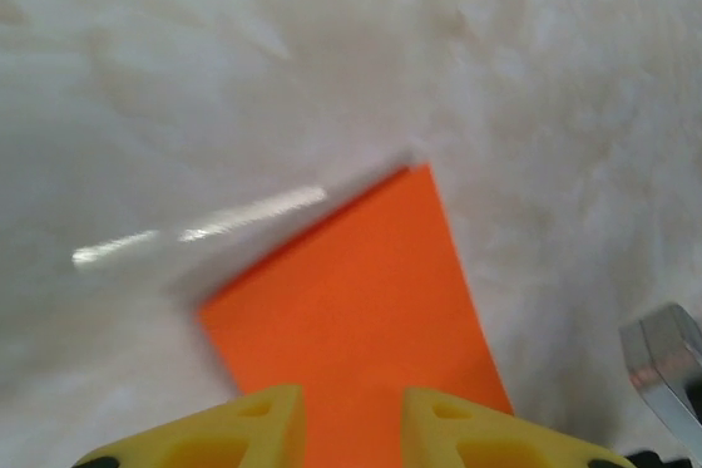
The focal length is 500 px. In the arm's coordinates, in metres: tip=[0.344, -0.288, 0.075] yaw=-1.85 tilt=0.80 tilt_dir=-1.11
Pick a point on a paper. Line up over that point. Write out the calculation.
Paper: pixel (357, 313)
Where the gripper would land: (227, 357)
Offset right in the image ≈ 0.045 m
Offset up in the image ≈ 0.009 m
Image right, in the arm's axes = (cos(yaw), sin(yaw)) = (cos(-1.85), sin(-1.85)) = (-0.276, -0.961)
Image up, in the arm's axes = (-sin(yaw), cos(yaw)) = (0.961, -0.276)
Move = offset right × image right + offset up × image up = 0.045 × (-0.276, -0.961) + 0.009 × (0.961, -0.276) = (-0.004, -0.046) m
New position = tip + move = (0.344, -0.288) + (-0.004, -0.046) = (0.340, -0.334) m
Distance to move = √((-0.004)² + (-0.046)²) = 0.046 m
Lined up before the move (within 0.02 m)? 0.046 ≥ 0.02, so no
